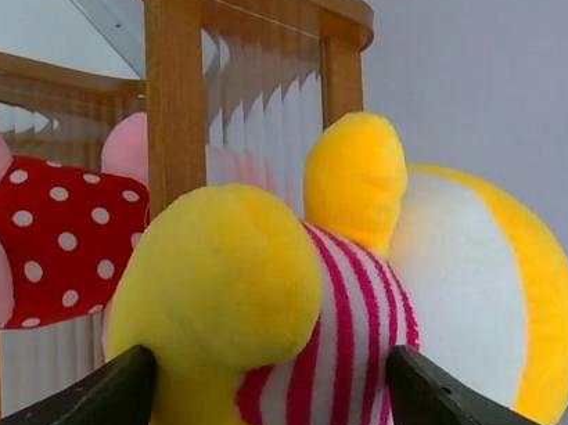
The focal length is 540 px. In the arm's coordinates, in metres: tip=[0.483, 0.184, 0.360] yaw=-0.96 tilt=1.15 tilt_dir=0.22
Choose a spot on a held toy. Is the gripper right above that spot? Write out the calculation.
Held toy: at (312, 348)
Spot straight below the gripper: (270, 356)
Error right in the picture ≈ -0.006 m (as if seen from straight overhead; perspective puts the point's pixel right of the landing spot)
Error up in the picture ≈ 0.002 m
Picture right, in the arm's axes = (cos(yaw), sin(yaw)) = (cos(-0.96), sin(-0.96)) = (0.574, -0.819)
Picture up, in the arm's axes = (-sin(yaw), cos(yaw)) = (0.819, 0.574)
Move = error right × picture right + error up × picture up = -0.006 × (0.574, -0.819) + 0.002 × (0.819, 0.574) = (-0.002, 0.006) m
Goal = tip + move = (0.483, 0.184) + (-0.002, 0.006) = (0.481, 0.190) m
Length of the move = √((-0.002)² + 0.006²) = 0.006 m
Lined up (within 0.02 m)? 0.006 < 0.02, so yes
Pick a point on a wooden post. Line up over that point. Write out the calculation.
Wooden post: at (175, 128)
Spot straight below the gripper: (270, 356)
Error right in the picture ≈ -0.007 m
Error up in the picture ≈ 0.077 m
Picture right, in the arm's axes = (cos(yaw), sin(yaw)) = (cos(-0.96), sin(-0.96)) = (0.574, -0.819)
Picture up, in the arm's axes = (-sin(yaw), cos(yaw)) = (0.819, 0.574)
Move = error right × picture right + error up × picture up = -0.007 × (0.574, -0.819) + 0.077 × (0.819, 0.574) = (0.059, 0.050) m
Goal = tip + move = (0.483, 0.184) + (0.059, 0.050) = (0.542, 0.234) m
Length of the move = √(0.059² + 0.050²) = 0.077 m
Lined up to begin with (within 0.02 m)? 0.077 ≥ 0.02, so no
